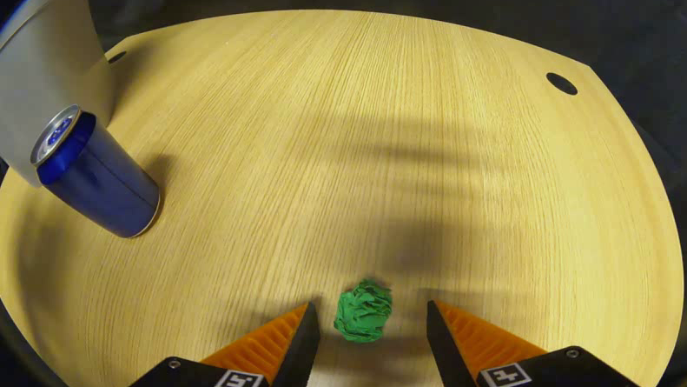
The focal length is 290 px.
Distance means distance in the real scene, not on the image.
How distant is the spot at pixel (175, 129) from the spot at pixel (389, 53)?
The straight-line distance between the spot at pixel (389, 53) and the spot at pixel (175, 129) is 0.282 meters.
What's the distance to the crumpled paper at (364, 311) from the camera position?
The camera sees the crumpled paper at (364, 311) at a depth of 0.151 meters.
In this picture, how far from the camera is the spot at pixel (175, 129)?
The spot at pixel (175, 129) has a depth from the camera of 0.267 meters.
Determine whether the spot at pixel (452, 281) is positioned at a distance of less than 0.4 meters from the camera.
Yes.
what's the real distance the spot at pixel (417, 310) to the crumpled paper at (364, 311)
A string stretched from the spot at pixel (417, 310) to the crumpled paper at (364, 311) would measure 0.041 meters.
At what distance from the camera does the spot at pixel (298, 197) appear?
The spot at pixel (298, 197) is at a depth of 0.215 meters.
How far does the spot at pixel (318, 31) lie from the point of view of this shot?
The distance between the camera and the spot at pixel (318, 31) comes out to 0.361 meters.
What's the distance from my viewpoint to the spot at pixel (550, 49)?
The spot at pixel (550, 49) is at a depth of 0.341 meters.
